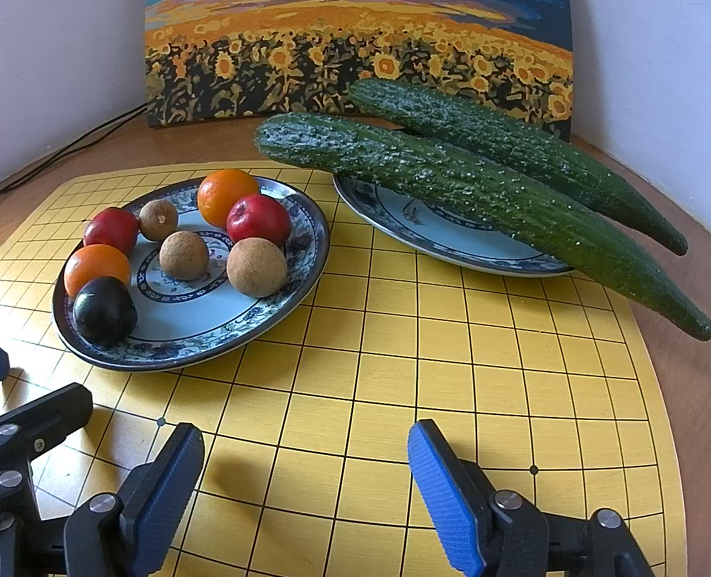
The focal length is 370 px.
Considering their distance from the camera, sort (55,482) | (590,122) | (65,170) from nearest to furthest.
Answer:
(55,482)
(65,170)
(590,122)

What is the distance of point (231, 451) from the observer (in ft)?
0.382

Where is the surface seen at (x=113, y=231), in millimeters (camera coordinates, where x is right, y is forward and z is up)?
(-123, 162, 33)

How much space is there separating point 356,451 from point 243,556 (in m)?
0.053

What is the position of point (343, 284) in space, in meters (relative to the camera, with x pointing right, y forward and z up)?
(-0.006, 0.178, 0.002)

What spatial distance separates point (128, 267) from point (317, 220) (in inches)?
3.81

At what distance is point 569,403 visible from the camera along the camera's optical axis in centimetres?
13.5

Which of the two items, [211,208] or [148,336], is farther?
[211,208]

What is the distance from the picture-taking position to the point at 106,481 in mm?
101

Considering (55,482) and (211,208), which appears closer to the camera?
(55,482)

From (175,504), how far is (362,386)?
82mm

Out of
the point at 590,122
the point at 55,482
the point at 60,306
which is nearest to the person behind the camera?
the point at 55,482

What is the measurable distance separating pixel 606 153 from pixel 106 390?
1.814 feet

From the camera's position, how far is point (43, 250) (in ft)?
0.657

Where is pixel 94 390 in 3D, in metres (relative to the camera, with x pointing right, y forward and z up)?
(-0.112, 0.128, -0.042)

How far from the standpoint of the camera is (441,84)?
13.69 inches

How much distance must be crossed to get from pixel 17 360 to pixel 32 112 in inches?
17.00

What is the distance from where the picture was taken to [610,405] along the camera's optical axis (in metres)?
0.135

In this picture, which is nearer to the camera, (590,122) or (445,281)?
(445,281)

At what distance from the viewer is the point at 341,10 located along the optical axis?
0.315 m

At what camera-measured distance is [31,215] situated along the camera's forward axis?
0.789 feet

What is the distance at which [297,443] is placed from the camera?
121 mm

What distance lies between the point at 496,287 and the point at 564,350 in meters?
0.048
